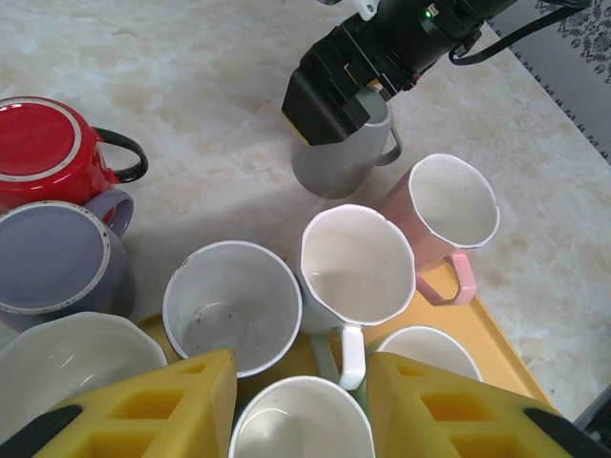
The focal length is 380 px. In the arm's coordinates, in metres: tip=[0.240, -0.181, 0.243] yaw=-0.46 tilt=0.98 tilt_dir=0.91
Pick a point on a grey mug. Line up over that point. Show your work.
Grey mug: at (334, 169)
Where the gripper would land: (214, 410)
Offset right in the picture: about 0.083 m
Offset up in the picture: about 0.208 m
Picture right, in the arm's axes = (cos(yaw), sin(yaw)) = (cos(-0.46), sin(-0.46)) = (0.896, -0.444)
Picture up, in the arm's axes = (-sin(yaw), cos(yaw)) = (0.444, 0.896)
Move = offset right * picture right + offset up * picture up = 0.083 * (0.896, -0.444) + 0.208 * (0.444, 0.896) = (0.167, 0.150) m
New position = tip + move = (0.240, -0.181) + (0.167, 0.150) = (0.407, -0.031) m
Length of the move = sqrt(0.167^2 + 0.150^2) = 0.224 m
Already lined up (within 0.02 m)? 0.224 >= 0.02, so no
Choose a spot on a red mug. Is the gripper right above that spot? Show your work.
Red mug: at (52, 161)
Where the gripper would land: (214, 410)
Offset right in the picture: about -0.132 m
Offset up in the picture: about 0.145 m
Picture right, in the arm's axes = (cos(yaw), sin(yaw)) = (cos(-0.46), sin(-0.46)) = (0.896, -0.444)
Picture up, in the arm's axes = (-sin(yaw), cos(yaw)) = (0.444, 0.896)
Move = offset right * picture right + offset up * picture up = -0.132 * (0.896, -0.444) + 0.145 * (0.444, 0.896) = (-0.054, 0.189) m
New position = tip + move = (0.240, -0.181) + (-0.054, 0.189) = (0.186, 0.008) m
Length of the move = sqrt((-0.054)^2 + 0.189^2) = 0.197 m
Lined up (within 0.02 m)? 0.197 >= 0.02, so no
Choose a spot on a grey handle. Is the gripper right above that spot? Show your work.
Grey handle: at (111, 199)
Where the gripper would land: (214, 410)
Offset right in the picture: about -0.096 m
Offset up in the picture: about 0.135 m
Picture right, in the arm's axes = (cos(yaw), sin(yaw)) = (cos(-0.46), sin(-0.46)) = (0.896, -0.444)
Picture up, in the arm's axes = (-sin(yaw), cos(yaw)) = (0.444, 0.896)
Move = offset right * picture right + offset up * picture up = -0.096 * (0.896, -0.444) + 0.135 * (0.444, 0.896) = (-0.026, 0.164) m
New position = tip + move = (0.240, -0.181) + (-0.026, 0.164) = (0.214, -0.017) m
Length of the move = sqrt((-0.026)^2 + 0.164^2) = 0.166 m
Lined up (within 0.02 m)? 0.166 >= 0.02, so no
